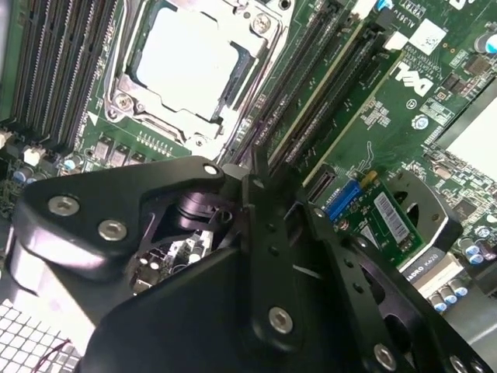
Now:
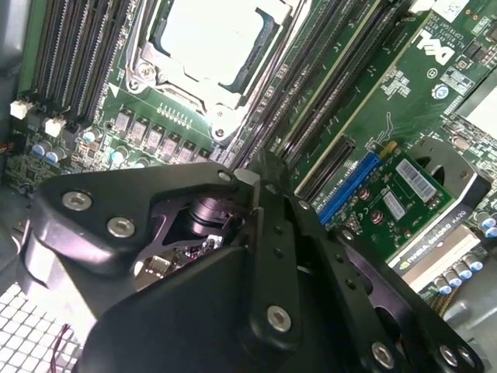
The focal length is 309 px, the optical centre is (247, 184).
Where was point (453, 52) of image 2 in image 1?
[431, 84]
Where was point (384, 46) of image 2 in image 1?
[360, 79]
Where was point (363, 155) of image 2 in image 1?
[345, 182]
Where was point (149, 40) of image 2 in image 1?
[125, 72]
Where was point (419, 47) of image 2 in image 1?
[398, 78]
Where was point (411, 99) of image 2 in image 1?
[392, 129]
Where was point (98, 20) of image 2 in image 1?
[74, 51]
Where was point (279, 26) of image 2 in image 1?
[254, 58]
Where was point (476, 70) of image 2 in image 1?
[455, 101]
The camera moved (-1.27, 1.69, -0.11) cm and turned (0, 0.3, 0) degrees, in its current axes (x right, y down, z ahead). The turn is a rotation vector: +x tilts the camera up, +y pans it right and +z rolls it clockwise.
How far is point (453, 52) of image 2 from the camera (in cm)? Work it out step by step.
Match in image 1: (431, 84)
Lens distortion: small
With the camera's turn undone = (431, 84) rotated by (0, -0.3, 0) degrees = (429, 84)
Disparity in y = 84 − 52 = 32 px
Pixels from centre = 84 − 184 = -100 px
Depth = (focal length × move down − pixels from centre × move ahead) / disparity = (309 × 1.69 − (-100) × (-0.11)) / 32 = (522.21 − 11) / 32 = 511.21 / 32 = 16.0 cm
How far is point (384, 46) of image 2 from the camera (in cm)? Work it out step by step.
Match in image 1: (360, 79)
Lens distortion: small
With the camera's turn undone = (360, 79) rotated by (0, -0.3, 0) degrees = (358, 79)
Disparity in y = 79 − 46 = 33 px
Pixels from centre = 79 − 184 = -105 px
Depth = (focal length × move down − pixels from centre × move ahead) / disparity = (309 × 1.69 − (-105) × (-0.11)) / 33 = (522.21 − 11.55) / 33 = 510.66 / 33 = 15.5 cm
